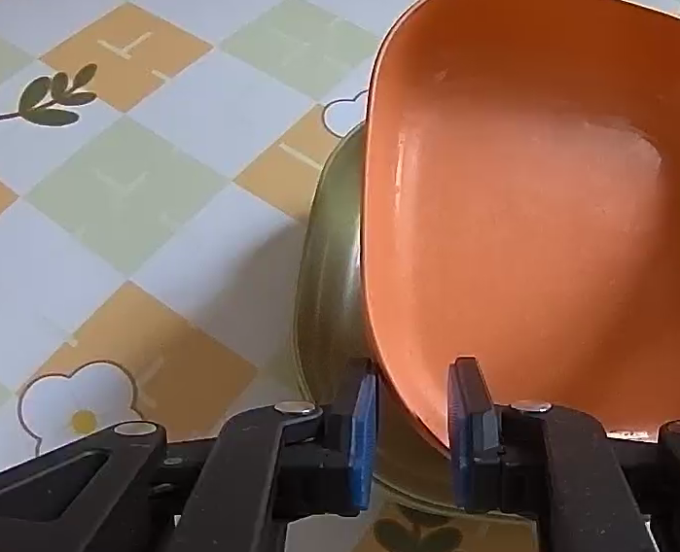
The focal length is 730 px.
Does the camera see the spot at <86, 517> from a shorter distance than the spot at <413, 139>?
yes

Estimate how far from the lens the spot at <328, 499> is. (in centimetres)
10.5 centimeters.

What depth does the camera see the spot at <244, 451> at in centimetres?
Maybe 9.3 centimeters.

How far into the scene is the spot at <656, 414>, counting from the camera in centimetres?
It's about 19.2 centimeters away.

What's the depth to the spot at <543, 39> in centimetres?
The depth is 21.0 centimeters.

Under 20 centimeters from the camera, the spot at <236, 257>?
no

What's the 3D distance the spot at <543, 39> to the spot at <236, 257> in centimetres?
Looks like 12.8 centimeters.

